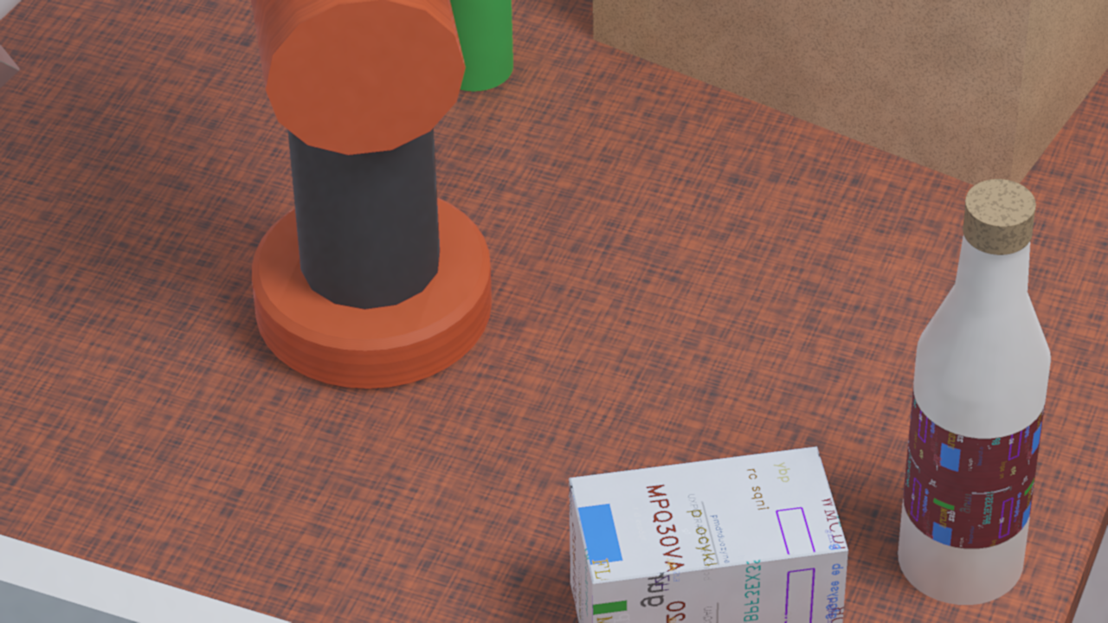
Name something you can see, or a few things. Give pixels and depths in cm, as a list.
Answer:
- bottle (976,412): 144.6 cm

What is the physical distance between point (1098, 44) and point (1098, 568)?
86.9 centimetres

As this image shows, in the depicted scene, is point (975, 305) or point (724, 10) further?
point (724, 10)

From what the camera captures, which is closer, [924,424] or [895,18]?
[924,424]

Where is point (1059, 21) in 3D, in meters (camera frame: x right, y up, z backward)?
(0.265, 0.152, -1.702)

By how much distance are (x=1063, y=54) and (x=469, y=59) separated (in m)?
0.324

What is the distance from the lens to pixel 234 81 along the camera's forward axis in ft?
5.965

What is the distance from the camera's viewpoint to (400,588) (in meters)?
1.550

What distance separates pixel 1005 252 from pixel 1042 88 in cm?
34.3

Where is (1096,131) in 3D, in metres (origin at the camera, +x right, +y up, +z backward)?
(0.297, 0.098, -1.778)

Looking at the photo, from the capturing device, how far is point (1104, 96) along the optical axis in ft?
5.903

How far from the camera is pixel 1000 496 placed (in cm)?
148.7

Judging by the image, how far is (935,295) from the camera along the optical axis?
168.8 cm

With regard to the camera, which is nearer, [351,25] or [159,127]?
[351,25]

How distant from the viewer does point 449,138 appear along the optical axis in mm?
1782

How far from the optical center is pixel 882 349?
65.38 inches

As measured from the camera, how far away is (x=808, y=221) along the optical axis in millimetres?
1730

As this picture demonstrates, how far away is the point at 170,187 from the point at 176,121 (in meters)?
0.054
